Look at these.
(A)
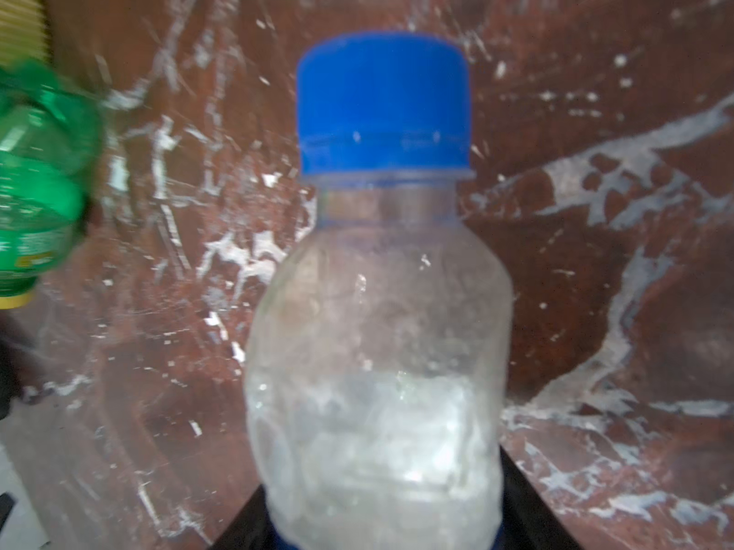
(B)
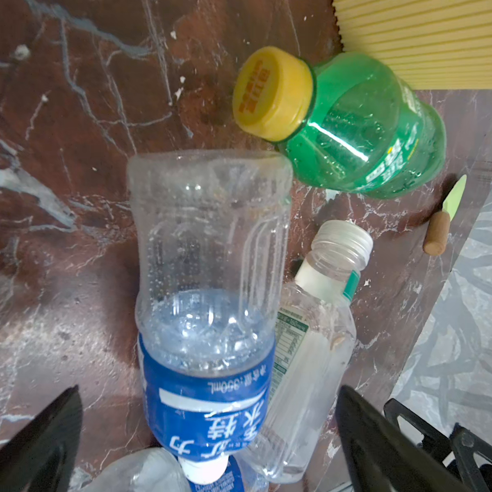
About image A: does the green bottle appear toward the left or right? left
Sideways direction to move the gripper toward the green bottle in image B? right
